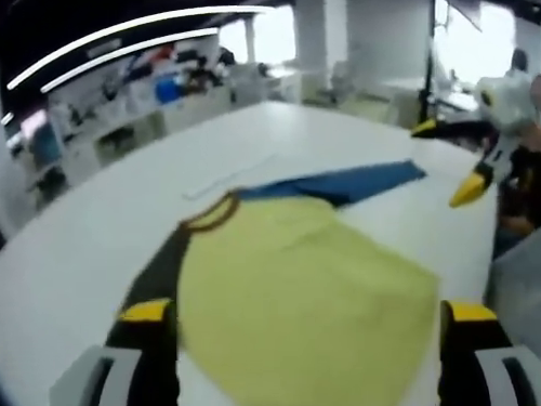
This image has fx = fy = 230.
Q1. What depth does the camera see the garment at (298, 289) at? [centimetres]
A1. about 28.6 cm

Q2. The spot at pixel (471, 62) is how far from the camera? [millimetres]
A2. about 2097 mm

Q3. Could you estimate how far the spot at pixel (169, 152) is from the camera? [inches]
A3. about 30.8 in

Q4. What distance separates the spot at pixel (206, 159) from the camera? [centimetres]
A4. about 67.1 cm

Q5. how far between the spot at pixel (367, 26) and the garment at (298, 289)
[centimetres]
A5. about 541.5 cm

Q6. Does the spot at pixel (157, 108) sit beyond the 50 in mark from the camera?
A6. yes

